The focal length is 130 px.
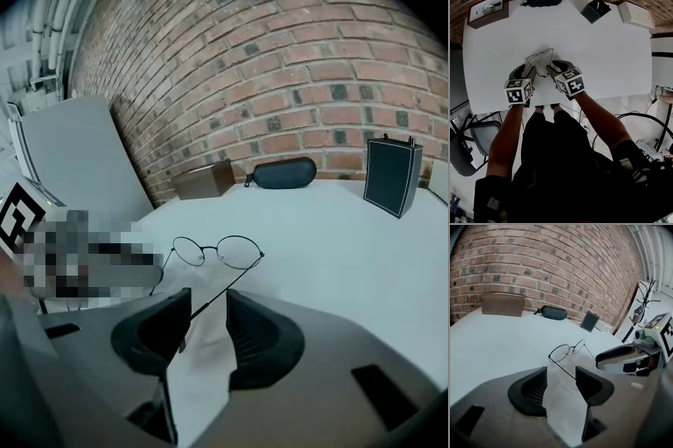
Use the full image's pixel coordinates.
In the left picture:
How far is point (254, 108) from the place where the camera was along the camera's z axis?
0.31 m

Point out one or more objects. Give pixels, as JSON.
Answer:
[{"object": "glasses", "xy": [219, 250]}]

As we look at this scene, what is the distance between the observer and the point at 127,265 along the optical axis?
4.02 inches

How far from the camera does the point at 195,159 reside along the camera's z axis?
1.677 ft

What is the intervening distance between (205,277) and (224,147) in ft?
1.40

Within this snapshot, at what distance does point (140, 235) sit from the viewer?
353 mm

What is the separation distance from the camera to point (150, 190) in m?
0.81

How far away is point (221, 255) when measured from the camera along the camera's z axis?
0.671 ft

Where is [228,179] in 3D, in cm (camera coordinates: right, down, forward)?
(1.9, -15.8, 45.0)

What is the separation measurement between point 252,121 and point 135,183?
697mm

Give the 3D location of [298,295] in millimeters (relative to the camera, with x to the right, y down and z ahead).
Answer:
(80, 75, 122)

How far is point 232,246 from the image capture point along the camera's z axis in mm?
214

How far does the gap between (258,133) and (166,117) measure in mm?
394

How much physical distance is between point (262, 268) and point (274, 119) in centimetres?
39.0

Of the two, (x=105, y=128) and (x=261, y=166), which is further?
(x=105, y=128)

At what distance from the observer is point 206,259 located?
0.20 metres

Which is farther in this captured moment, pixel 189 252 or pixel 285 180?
pixel 285 180
